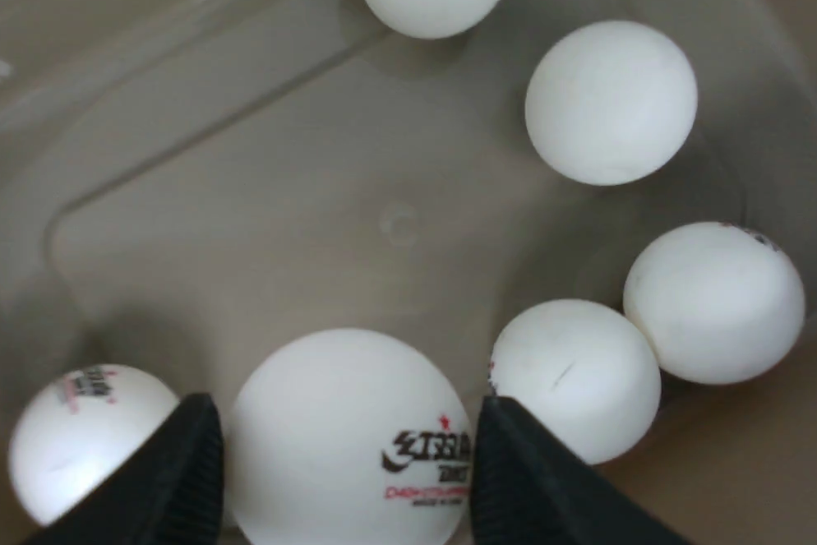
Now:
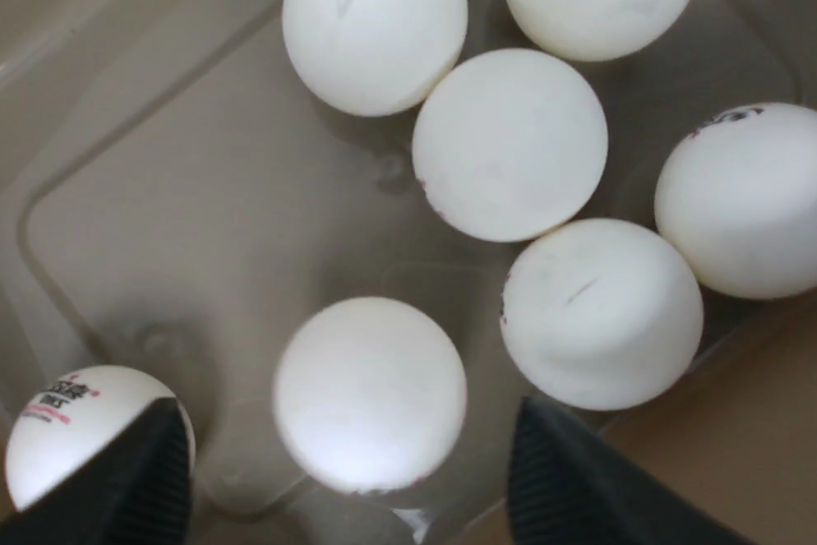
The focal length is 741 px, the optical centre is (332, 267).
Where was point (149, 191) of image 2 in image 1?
[164, 206]
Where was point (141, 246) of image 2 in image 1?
[150, 258]
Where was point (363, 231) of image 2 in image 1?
[365, 270]
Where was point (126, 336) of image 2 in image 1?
[125, 344]
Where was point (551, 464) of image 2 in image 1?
on the gripper
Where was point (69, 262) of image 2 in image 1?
[74, 265]
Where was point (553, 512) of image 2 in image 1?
on the gripper
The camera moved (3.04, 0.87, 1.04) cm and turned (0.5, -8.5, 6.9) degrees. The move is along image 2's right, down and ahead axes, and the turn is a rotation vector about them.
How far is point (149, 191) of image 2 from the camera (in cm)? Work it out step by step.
In image 1: (164, 206)
Lens distortion: small
With the camera's turn undone = (164, 206) rotated by (-0.5, 8.5, -6.9) degrees = (271, 227)
Disparity in x = 271 − 149 = 122 px
Pixels from centre = 271 − 332 = -61 px
Depth = (focal length × move right − pixels from centre × move ahead) / disparity = (741 × 3.04 − (-61) × 1.04) / 122 = (2252.64 − (-63.44)) / 122 = 2316.08 / 122 = 19.0 cm
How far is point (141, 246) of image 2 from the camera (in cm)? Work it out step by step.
In image 1: (150, 258)
Lens distortion: small
With the camera's turn undone = (150, 258) rotated by (-0.5, 8.5, -6.9) degrees = (264, 279)
Disparity in x = 264 − 141 = 123 px
Pixels from centre = 264 − 332 = -68 px
Depth = (focal length × move right − pixels from centre × move ahead) / disparity = (741 × 3.04 − (-68) × 1.04) / 123 = (2252.64 − (-70.72)) / 123 = 2323.36 / 123 = 18.9 cm
